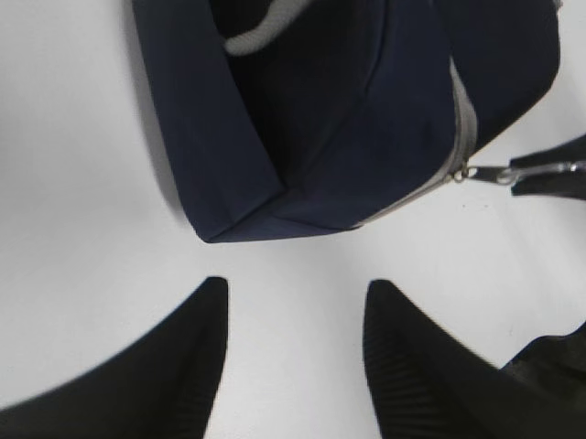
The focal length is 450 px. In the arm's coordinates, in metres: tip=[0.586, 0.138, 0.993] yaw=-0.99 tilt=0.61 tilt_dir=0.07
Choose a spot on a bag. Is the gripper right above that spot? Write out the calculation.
Bag: at (351, 105)
Where the gripper would land: (193, 292)
Error right in the picture ≈ 0.037 m
Error up in the picture ≈ 0.081 m
Picture right, in the arm's axes = (cos(yaw), sin(yaw)) = (cos(-0.99), sin(-0.99)) = (0.549, -0.836)
Picture up, in the arm's axes = (-sin(yaw), cos(yaw)) = (0.836, 0.549)
Move = error right · picture right + error up · picture up = 0.037 · (0.549, -0.836) + 0.081 · (0.836, 0.549) = (0.088, 0.014) m
Goal = tip + move = (0.586, 0.138) + (0.088, 0.014) = (0.674, 0.152) m
Distance to move = √(0.088² + 0.014²) = 0.089 m
Lined up (within 0.02 m)? 0.089 ≥ 0.02, so no
